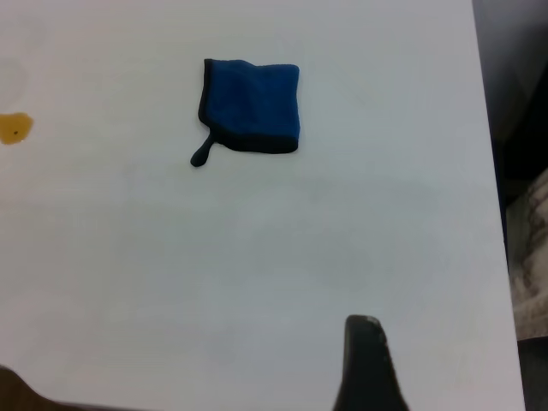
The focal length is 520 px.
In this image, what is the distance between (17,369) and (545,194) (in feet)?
2.223

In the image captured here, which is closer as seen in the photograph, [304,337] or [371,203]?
[304,337]

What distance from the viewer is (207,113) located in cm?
57.7

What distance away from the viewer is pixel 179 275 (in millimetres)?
500

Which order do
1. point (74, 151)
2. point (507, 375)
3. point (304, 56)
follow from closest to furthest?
point (507, 375) < point (74, 151) < point (304, 56)

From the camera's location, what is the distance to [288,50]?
2.084ft

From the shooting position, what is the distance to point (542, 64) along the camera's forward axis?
91.2 centimetres

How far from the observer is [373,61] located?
62.7 cm

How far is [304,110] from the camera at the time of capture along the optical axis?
1.942 feet

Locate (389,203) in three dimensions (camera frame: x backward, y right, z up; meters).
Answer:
(-0.536, 0.123, 0.007)

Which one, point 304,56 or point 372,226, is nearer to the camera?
point 372,226

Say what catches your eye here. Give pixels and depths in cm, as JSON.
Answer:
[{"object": "rag", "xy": [251, 105], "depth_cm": 58.0}]

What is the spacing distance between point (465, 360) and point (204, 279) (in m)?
0.246

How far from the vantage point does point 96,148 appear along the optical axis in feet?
1.866

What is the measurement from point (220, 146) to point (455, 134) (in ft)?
0.846

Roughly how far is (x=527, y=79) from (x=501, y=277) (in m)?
0.587

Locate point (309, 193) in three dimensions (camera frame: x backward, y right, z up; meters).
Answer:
(-0.541, 0.042, 0.017)

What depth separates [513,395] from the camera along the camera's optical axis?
448 mm
